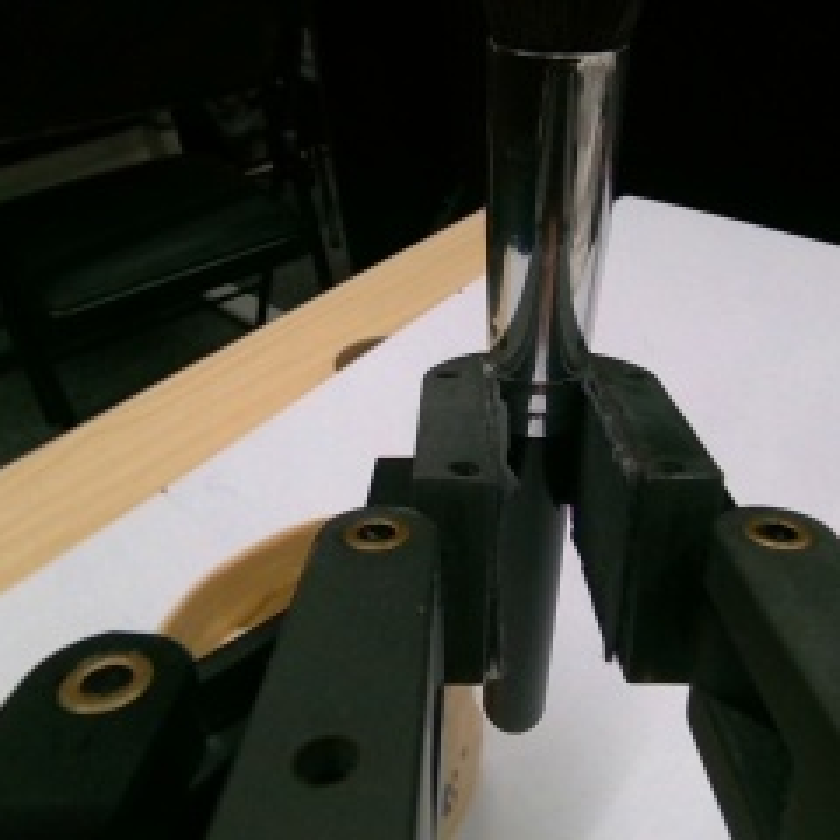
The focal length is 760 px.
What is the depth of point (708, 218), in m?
0.524
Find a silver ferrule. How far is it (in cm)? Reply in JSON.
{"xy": [551, 92], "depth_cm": 7.6}
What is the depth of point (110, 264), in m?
0.990
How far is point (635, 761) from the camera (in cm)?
23.0
